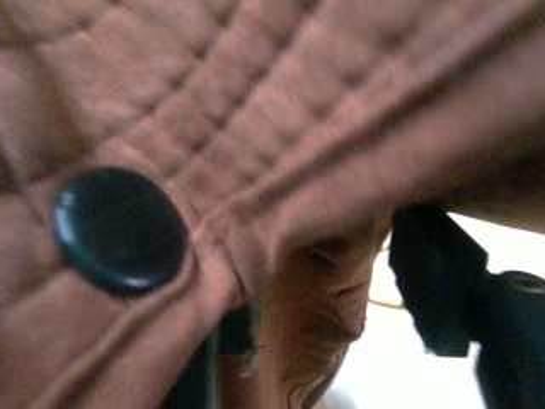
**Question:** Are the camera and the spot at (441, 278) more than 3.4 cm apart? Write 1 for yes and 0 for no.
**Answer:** 1

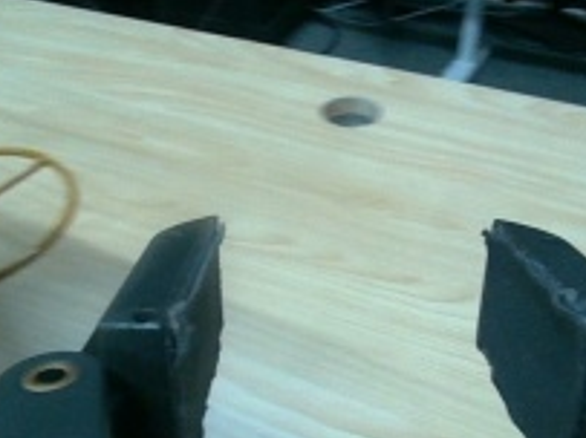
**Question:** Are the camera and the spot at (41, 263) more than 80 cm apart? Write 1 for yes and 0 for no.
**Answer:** 0

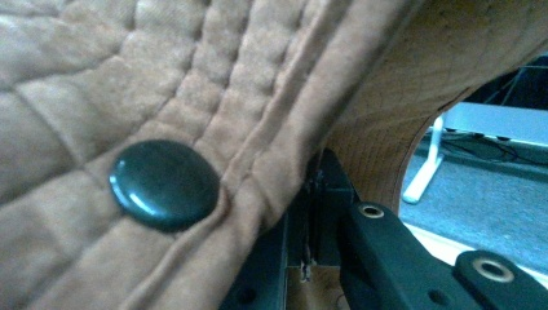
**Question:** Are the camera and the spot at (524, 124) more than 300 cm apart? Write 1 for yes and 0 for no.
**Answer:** 0

